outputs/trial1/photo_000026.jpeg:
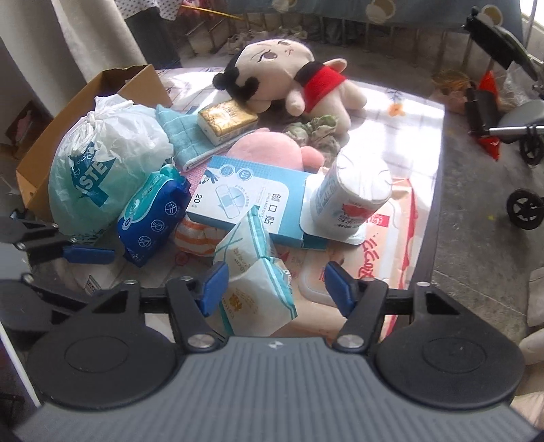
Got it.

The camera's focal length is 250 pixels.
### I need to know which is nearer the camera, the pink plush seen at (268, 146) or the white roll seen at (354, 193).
white roll

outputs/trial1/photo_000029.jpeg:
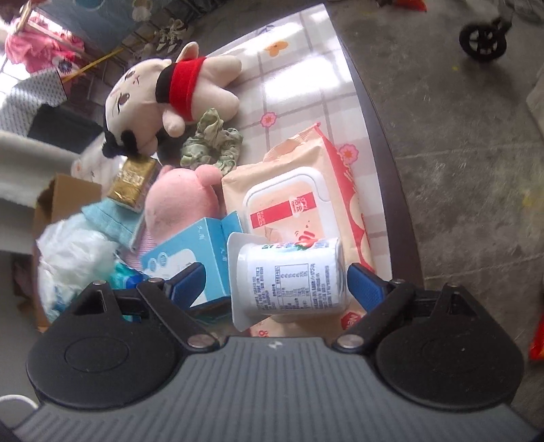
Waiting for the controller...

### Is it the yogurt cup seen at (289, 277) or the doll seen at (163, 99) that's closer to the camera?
yogurt cup

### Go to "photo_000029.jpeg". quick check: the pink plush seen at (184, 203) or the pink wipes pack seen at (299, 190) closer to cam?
pink wipes pack

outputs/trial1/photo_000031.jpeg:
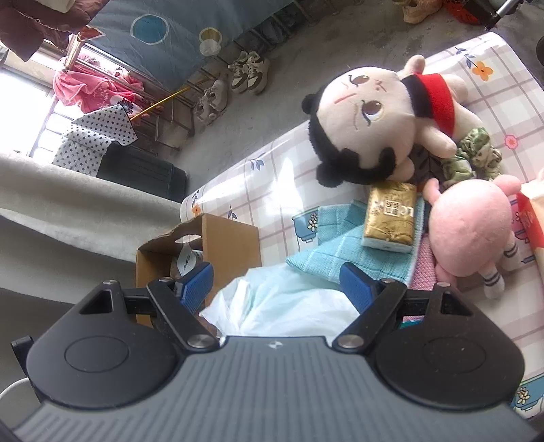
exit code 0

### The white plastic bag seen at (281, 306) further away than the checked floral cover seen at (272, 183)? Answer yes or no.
no

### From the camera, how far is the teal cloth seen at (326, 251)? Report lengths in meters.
0.288

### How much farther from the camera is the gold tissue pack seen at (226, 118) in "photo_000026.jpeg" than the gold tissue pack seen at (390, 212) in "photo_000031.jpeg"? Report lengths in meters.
0.094

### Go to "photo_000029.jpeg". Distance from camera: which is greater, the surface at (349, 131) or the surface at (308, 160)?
surface at (349, 131)

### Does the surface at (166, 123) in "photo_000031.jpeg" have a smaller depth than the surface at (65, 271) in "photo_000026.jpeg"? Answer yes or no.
no

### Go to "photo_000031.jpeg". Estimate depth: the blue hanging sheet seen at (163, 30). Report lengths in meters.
1.038

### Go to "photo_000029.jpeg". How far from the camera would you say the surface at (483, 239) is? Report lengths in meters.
0.491

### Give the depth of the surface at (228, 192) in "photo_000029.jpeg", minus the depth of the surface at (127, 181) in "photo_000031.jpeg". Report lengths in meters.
-0.928

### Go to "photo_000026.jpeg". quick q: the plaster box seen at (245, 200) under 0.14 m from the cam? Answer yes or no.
no

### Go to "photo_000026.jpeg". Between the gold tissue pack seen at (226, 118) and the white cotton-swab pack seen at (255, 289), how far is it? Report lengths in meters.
0.258

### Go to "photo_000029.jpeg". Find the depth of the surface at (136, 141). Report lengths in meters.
0.309

